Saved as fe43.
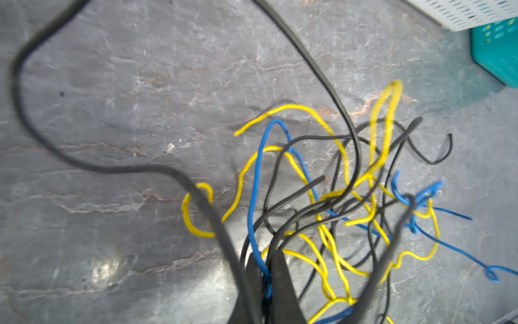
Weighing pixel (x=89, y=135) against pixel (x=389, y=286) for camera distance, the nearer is pixel (x=89, y=135).
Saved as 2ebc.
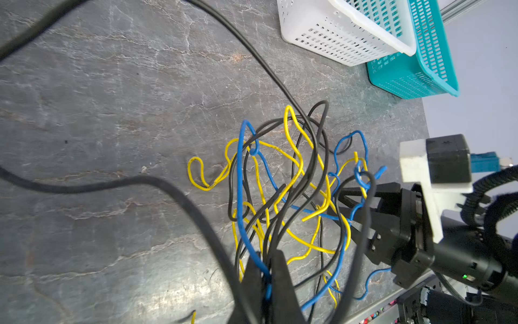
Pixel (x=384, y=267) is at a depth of 343 millimetres.
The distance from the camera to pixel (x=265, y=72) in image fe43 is 146 millimetres.
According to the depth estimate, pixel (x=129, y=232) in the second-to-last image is 105 millimetres from the camera.
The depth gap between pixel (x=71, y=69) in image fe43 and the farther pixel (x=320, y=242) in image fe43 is 64 millimetres.
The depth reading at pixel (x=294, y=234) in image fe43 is 132 millimetres.
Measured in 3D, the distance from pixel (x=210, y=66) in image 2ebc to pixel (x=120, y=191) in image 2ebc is 159 millimetres.
